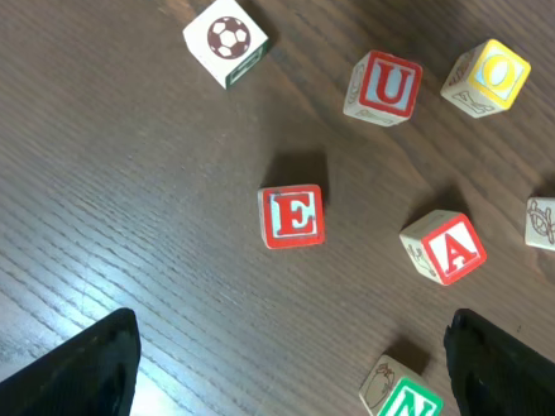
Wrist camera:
Q1. If the picture were gradually cropped from its left side, which of the yellow cube seen at 487,76 or the red-lettered cube seen at 291,205 would survive longer?
A1. the yellow cube

Q2. Scanning this photo from bottom to top, which of the red-lettered cube seen at 291,205 or the yellow cube seen at 487,76 do you reach last?
A2. the yellow cube

Q3. Is a left pan the correct fix for the yellow cube seen at 487,76 being off-centre?
A3. no

